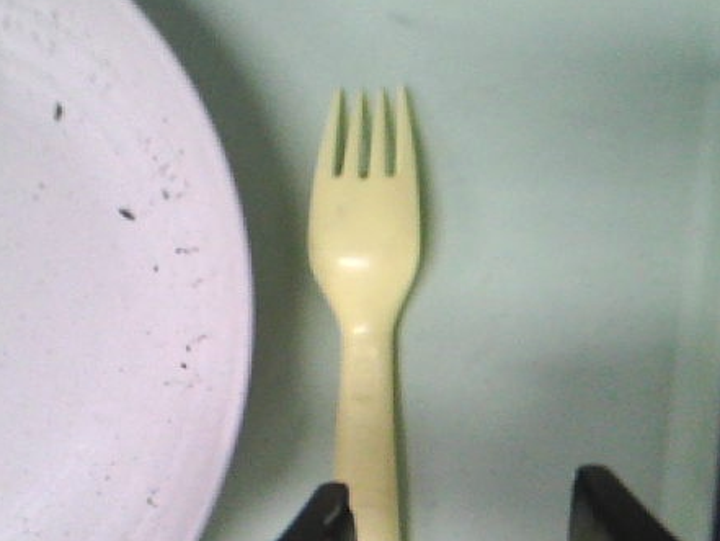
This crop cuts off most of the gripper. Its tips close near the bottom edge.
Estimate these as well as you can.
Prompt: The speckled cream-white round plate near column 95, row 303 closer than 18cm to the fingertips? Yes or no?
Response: yes

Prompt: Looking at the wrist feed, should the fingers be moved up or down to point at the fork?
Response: up

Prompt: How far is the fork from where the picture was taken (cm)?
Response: 18.4cm

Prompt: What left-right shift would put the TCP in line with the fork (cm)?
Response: left by 2.4cm

